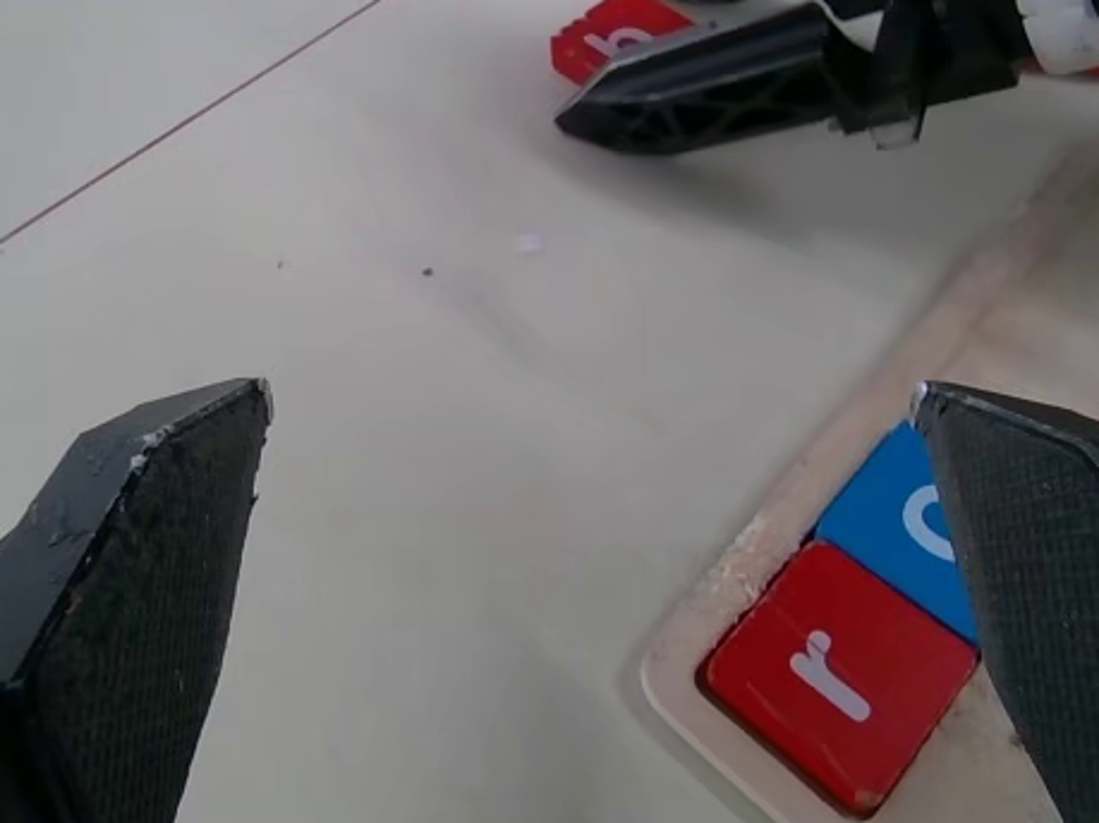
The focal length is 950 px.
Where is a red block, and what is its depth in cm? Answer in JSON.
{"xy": [839, 675], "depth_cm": 14.8}
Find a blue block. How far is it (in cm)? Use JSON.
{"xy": [882, 520], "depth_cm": 16.3}
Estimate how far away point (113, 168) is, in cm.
24.2
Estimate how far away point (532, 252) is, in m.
0.215
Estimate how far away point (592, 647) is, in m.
0.163
